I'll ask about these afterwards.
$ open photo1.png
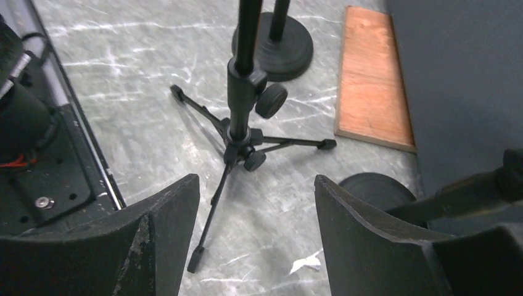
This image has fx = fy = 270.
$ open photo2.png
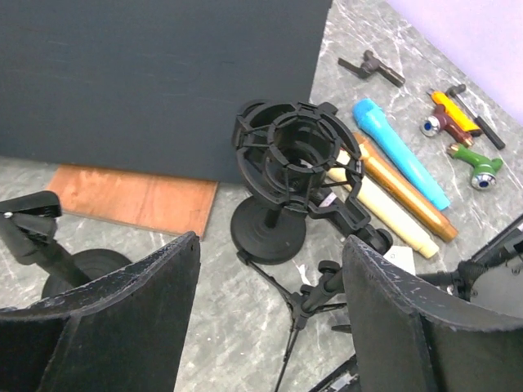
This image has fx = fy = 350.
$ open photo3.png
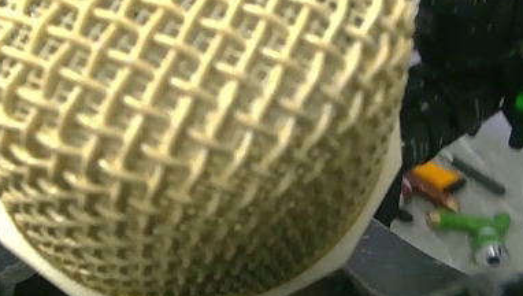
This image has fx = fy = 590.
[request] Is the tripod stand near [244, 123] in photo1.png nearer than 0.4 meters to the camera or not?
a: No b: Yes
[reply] b
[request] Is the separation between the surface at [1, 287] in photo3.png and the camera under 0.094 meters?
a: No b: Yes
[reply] b
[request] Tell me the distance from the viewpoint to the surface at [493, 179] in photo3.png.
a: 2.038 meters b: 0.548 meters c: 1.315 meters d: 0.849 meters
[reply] d
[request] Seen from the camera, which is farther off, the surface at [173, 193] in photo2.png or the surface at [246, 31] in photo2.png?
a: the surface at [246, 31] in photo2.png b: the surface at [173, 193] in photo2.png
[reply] b
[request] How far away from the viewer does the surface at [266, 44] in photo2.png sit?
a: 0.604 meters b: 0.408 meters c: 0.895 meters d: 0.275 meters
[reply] b
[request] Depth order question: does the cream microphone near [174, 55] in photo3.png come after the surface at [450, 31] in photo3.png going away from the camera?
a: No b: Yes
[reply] a
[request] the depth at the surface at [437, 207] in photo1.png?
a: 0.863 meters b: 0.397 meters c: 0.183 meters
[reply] c
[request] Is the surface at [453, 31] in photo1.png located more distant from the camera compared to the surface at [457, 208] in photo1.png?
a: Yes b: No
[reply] a
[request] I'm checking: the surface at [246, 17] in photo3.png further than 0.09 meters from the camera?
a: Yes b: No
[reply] b
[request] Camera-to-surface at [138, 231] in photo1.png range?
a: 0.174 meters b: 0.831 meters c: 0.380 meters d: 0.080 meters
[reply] d
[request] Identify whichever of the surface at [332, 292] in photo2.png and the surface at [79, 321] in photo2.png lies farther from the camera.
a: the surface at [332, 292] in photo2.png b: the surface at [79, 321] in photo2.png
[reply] a
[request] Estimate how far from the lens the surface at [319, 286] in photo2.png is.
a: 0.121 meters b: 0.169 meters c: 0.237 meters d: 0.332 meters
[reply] d
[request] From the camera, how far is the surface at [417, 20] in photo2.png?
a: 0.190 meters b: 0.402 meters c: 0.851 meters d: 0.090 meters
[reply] c
